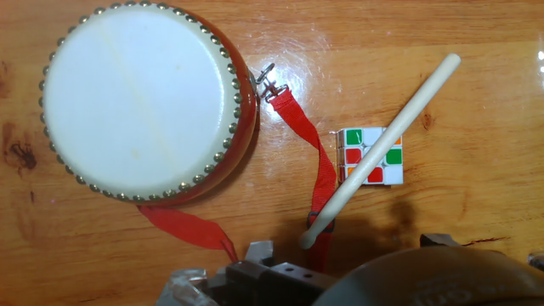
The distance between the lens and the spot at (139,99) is 30.8cm.
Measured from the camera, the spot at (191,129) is 31.0cm away.
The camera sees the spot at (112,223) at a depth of 42.6cm.
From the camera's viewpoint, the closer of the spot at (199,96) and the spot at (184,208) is the spot at (199,96).
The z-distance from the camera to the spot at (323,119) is 42.3cm.
